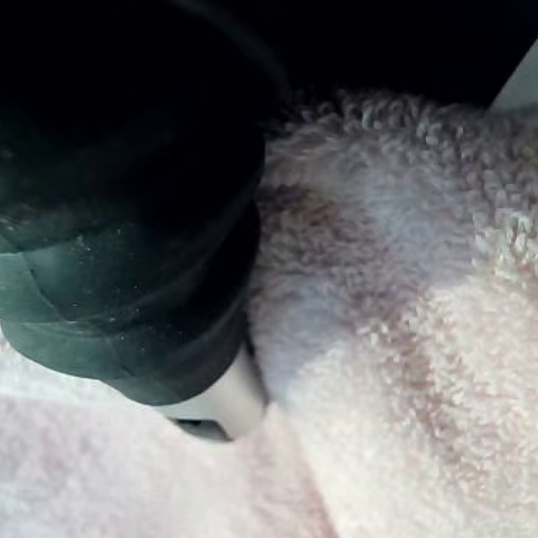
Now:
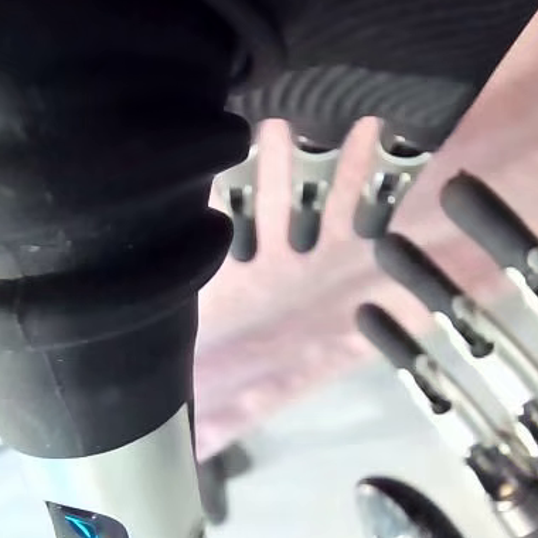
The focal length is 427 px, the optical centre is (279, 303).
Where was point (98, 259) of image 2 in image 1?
on the gripper
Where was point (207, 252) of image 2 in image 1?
on the gripper
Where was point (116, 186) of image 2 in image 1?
on the gripper
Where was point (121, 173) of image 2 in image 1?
on the gripper
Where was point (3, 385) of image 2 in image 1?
on the gripper
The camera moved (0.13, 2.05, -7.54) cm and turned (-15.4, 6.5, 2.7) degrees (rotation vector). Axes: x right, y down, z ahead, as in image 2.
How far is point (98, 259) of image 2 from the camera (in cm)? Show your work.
Same point in image 1: it moves with the camera, so can't triangulate
Estimated depth ≈ 5.4 cm
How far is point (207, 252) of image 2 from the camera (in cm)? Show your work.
Same point in image 1: it moves with the camera, so can't triangulate
Estimated depth ≈ 6.5 cm
